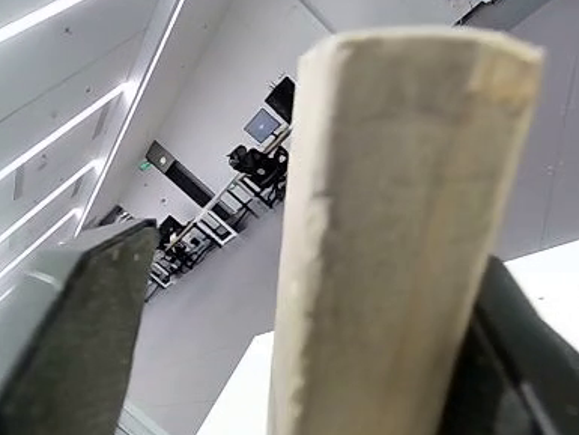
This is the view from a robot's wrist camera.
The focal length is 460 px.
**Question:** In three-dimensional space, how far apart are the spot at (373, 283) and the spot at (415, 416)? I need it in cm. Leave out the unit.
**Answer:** 2

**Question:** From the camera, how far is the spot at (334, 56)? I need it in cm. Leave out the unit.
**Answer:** 5

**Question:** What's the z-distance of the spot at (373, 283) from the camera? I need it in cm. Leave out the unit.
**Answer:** 6

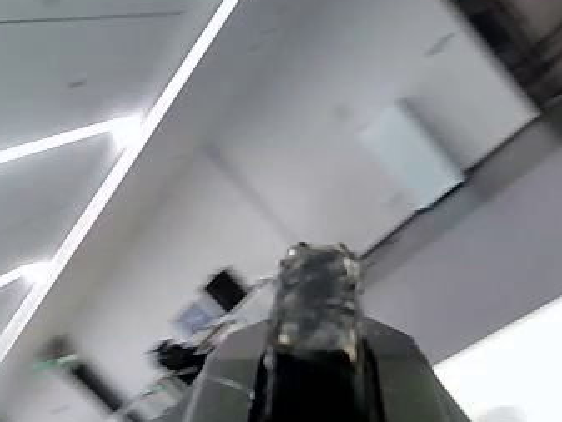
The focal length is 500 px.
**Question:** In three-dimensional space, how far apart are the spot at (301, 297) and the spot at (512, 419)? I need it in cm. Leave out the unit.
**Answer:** 30

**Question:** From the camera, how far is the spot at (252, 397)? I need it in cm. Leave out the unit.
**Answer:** 7

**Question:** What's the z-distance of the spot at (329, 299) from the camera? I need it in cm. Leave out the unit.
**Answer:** 8

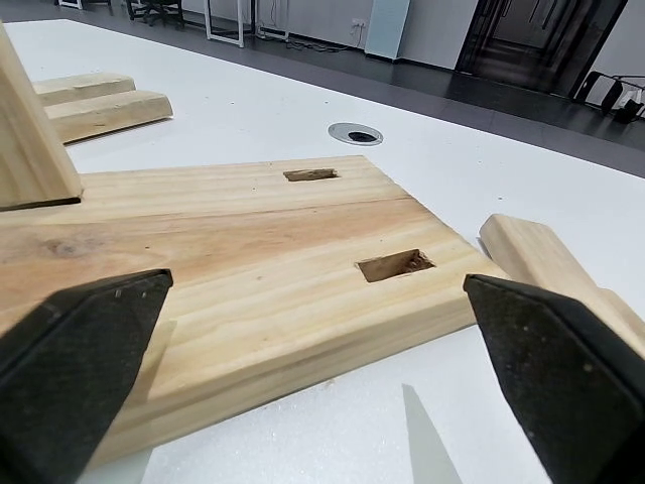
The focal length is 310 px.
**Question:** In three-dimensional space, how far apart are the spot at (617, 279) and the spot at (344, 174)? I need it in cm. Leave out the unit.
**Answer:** 18

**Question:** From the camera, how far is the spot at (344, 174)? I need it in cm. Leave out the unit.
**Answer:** 20

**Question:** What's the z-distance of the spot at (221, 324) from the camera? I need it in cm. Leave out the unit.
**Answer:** 11

